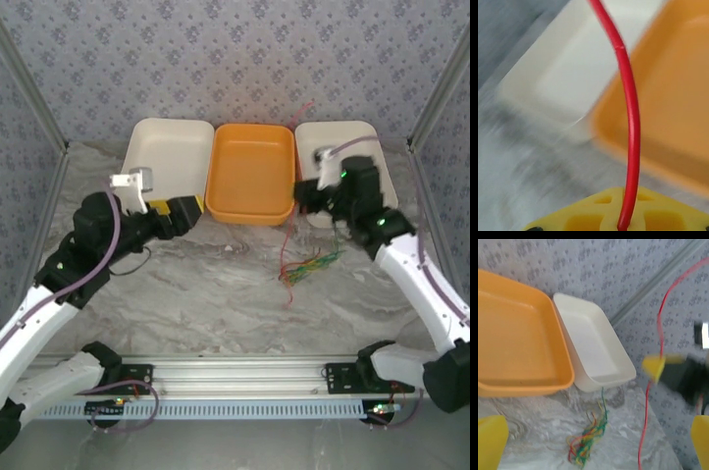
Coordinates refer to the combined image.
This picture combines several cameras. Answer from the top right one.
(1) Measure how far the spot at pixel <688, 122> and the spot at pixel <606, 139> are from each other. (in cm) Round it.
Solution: Just about 13 centimeters.
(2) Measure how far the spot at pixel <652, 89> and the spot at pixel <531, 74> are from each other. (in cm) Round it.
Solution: Just about 29 centimeters.
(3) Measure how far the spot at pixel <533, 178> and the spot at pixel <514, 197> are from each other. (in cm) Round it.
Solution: Just about 5 centimeters.
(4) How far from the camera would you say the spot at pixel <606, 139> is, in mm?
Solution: Somewhere near 383 millimeters.
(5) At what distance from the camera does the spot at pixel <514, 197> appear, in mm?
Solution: Roughly 481 millimeters from the viewpoint.
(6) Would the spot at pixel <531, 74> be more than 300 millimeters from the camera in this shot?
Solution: Yes.
